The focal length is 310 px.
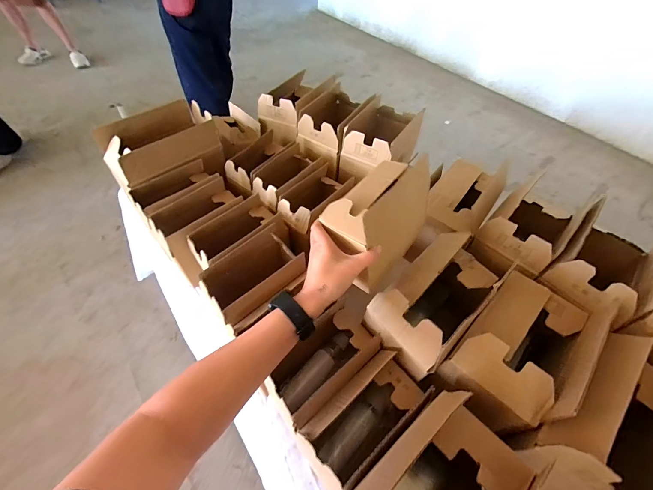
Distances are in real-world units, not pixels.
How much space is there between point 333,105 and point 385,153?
0.323 m

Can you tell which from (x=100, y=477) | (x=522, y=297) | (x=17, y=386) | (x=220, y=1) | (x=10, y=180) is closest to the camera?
(x=100, y=477)

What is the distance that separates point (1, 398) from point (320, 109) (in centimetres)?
147.3

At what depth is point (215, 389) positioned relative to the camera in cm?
30.1

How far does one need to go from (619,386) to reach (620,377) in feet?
0.056

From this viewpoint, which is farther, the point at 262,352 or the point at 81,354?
the point at 81,354

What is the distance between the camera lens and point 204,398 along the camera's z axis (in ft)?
0.963

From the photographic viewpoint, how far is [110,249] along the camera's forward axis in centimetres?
157.8

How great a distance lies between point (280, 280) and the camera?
1.740ft

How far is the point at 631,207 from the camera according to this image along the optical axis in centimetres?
204.2

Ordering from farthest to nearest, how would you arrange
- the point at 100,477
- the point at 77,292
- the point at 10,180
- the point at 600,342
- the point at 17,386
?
the point at 10,180, the point at 77,292, the point at 17,386, the point at 600,342, the point at 100,477

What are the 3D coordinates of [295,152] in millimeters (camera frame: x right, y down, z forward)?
(-79, -239, 788)

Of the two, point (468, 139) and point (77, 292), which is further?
point (468, 139)

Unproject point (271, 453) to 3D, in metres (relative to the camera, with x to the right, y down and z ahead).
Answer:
(-0.090, 0.343, 0.504)

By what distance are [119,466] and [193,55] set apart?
1895 millimetres

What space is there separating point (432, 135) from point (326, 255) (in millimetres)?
2345

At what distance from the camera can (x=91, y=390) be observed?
1137 millimetres

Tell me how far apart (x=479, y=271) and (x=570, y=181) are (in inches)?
88.35

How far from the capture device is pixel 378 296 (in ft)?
1.531

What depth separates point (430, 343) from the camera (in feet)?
1.359

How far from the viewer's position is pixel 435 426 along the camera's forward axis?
336 mm

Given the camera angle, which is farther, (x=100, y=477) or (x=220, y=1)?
(x=220, y=1)

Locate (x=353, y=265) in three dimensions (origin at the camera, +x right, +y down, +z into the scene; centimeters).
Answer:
(3.6, 2.7, 40.1)
